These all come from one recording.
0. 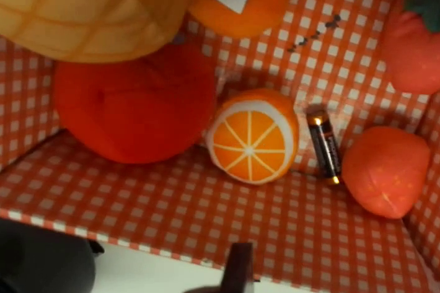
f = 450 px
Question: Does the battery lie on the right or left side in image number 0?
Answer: Right

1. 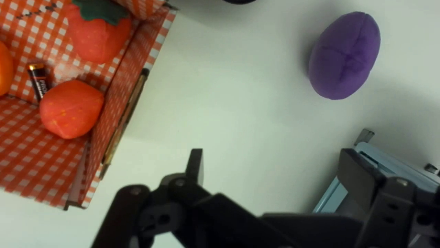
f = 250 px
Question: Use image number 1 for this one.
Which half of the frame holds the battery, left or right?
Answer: Left

